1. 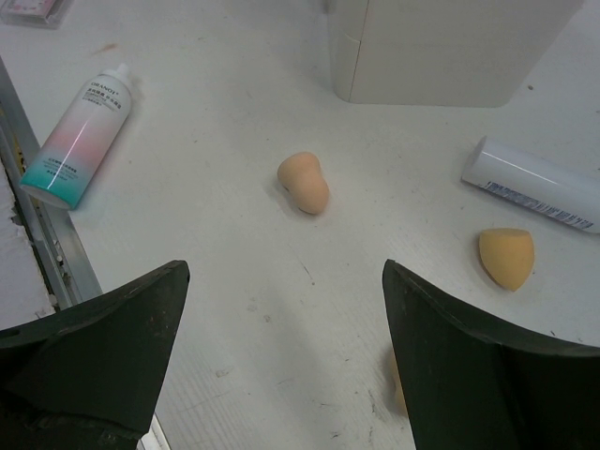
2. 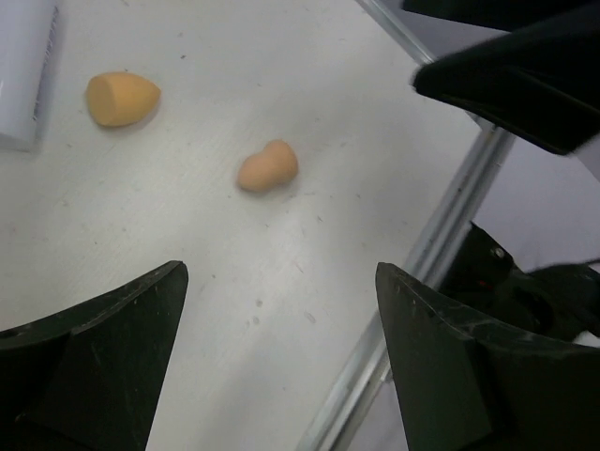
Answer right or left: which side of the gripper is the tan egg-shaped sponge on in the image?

Left

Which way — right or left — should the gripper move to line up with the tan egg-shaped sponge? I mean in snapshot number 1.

Right

